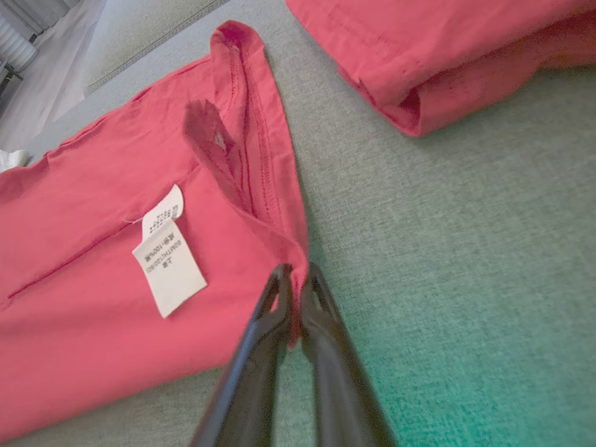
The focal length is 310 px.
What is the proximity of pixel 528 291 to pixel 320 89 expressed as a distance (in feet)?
0.44

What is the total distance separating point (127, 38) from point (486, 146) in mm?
555

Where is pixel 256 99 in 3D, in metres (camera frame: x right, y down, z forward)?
(-0.024, -0.071, 0.180)

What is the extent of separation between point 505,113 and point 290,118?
97 mm

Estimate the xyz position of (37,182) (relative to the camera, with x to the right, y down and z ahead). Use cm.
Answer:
(-21.6, -3.5, 24.8)

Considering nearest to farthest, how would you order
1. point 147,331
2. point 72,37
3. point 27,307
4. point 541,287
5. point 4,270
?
point 541,287 < point 147,331 < point 27,307 < point 4,270 < point 72,37

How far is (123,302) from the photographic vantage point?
0.14 m

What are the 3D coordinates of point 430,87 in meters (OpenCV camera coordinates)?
(0.048, -0.049, 0.115)

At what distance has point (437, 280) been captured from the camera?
10.6cm

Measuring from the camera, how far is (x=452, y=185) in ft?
0.39

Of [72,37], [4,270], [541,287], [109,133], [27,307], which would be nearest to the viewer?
[541,287]

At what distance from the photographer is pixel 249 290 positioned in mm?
120

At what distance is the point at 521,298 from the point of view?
0.313 ft

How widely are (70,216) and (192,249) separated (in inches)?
4.61

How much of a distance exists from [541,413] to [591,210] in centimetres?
6.6

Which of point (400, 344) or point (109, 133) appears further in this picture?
point (109, 133)

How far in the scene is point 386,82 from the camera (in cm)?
11.4

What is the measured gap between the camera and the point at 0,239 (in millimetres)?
219

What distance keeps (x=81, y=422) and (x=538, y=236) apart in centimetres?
21.4

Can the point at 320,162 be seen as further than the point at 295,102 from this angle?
No

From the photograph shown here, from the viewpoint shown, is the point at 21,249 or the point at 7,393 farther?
the point at 21,249

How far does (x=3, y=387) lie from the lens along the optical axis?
0.491 feet

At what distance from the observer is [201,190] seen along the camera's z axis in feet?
0.53
